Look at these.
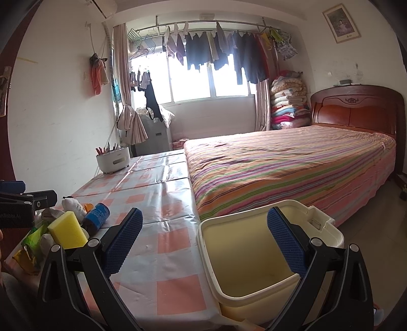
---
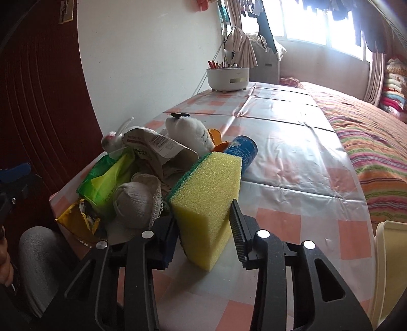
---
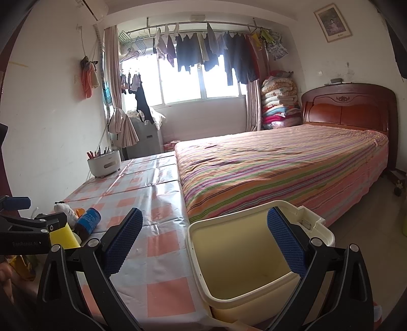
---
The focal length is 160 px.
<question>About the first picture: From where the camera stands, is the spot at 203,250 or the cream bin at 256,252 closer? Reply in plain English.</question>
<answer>It's the spot at 203,250.</answer>
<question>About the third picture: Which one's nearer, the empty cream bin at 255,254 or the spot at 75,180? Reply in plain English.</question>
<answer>The nearer one is the empty cream bin at 255,254.</answer>
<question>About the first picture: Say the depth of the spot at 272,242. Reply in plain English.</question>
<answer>The depth is 0.27m.</answer>
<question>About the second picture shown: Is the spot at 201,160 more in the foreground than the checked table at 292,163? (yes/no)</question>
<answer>yes</answer>
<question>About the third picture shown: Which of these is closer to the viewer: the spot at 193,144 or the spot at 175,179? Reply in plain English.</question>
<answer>It looks like the spot at 175,179 is nearer.</answer>
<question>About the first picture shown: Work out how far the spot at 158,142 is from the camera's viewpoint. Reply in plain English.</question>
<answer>About 2.25m.</answer>
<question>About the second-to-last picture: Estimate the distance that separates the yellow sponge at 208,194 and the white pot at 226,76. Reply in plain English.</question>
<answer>Best guess: 0.69m.</answer>
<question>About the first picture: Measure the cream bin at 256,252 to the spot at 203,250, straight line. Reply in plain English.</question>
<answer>0.14m</answer>
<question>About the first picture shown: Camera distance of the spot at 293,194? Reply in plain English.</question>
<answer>I'd say 0.43m.</answer>
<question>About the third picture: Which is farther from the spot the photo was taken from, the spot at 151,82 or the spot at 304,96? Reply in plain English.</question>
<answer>The more distant is the spot at 151,82.</answer>
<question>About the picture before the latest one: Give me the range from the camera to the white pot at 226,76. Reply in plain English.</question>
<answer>Roughly 0.62m from the viewpoint.</answer>
